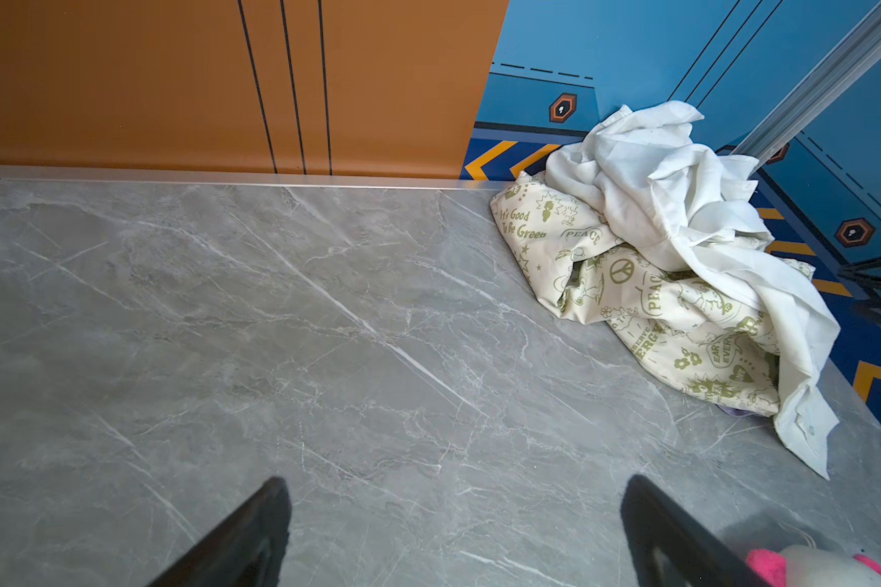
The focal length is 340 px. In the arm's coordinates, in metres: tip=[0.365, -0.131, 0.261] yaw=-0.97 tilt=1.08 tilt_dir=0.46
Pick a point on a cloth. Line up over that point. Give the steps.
Cloth: pixel (636, 232)
Where the gripper would land: (384, 534)
Gap right in the picture: about 0.246 m
Gap up in the picture: about 0.268 m
Picture right, in the arm's axes = (cos(yaw), sin(yaw)) = (cos(-0.97), sin(-0.97)) = (0.565, -0.825)
Picture up, in the arm's axes = (-sin(yaw), cos(yaw)) = (0.825, 0.565)
Move = gap right * picture right + gap up * picture up = 0.246 * (0.565, -0.825) + 0.268 * (0.825, 0.565) = (0.360, -0.052) m
Target = tip + move = (0.365, -0.131) + (0.360, -0.052) = (0.725, -0.183) m
Distance to move = sqrt(0.360^2 + (-0.052)^2) = 0.364 m
Lined up before the move (within 0.02 m)? 0.364 >= 0.02, so no
